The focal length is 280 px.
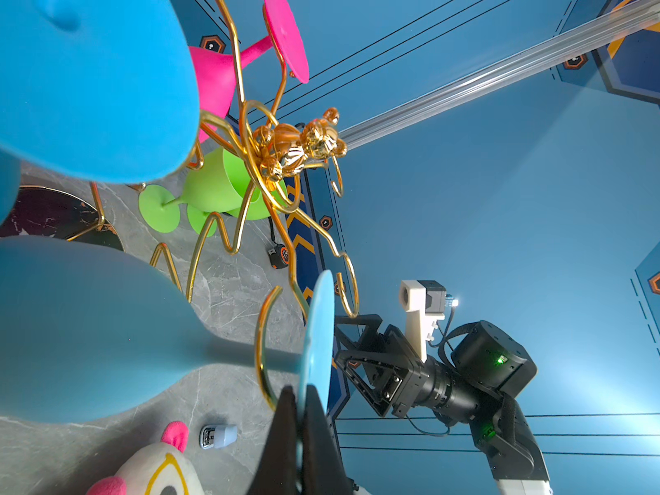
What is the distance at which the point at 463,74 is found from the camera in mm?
741

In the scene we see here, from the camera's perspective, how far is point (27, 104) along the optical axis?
4.2cm

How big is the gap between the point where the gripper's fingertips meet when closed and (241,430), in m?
0.490

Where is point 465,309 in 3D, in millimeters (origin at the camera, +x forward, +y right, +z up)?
(749, 337, -147)

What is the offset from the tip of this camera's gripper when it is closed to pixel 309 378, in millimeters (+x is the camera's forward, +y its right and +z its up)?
(-4, 4, 10)

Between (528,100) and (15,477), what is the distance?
106.3 cm

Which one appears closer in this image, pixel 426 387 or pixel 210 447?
pixel 426 387

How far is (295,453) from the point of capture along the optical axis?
0.218ft

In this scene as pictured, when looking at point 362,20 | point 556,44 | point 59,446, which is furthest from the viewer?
point 556,44

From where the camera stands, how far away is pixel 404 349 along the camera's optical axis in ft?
1.145

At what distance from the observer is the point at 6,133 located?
1.52 inches

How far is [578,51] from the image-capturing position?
703mm

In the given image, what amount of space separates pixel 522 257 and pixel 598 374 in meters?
0.261

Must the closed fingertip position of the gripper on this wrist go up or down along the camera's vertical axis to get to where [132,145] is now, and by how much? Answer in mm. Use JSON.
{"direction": "up", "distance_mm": 71}

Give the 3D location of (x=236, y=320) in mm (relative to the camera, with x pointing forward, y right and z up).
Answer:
(534, -187, -135)

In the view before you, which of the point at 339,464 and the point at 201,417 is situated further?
the point at 201,417

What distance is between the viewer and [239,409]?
48.9 centimetres

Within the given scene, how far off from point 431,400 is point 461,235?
50.2 centimetres

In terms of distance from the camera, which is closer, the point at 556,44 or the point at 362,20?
the point at 362,20

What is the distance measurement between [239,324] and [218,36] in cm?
49.4

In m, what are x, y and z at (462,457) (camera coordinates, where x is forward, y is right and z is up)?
(0.723, 0.316, -0.476)

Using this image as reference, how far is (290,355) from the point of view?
0.100 meters

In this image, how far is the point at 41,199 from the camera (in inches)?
10.09

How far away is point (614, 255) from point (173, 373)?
0.876 meters

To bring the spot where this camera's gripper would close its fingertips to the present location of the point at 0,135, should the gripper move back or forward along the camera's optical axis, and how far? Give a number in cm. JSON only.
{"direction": "back", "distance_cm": 5.6}

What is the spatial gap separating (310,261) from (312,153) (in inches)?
29.13

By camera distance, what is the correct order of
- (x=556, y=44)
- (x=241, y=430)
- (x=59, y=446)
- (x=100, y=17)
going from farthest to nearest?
1. (x=556, y=44)
2. (x=241, y=430)
3. (x=59, y=446)
4. (x=100, y=17)
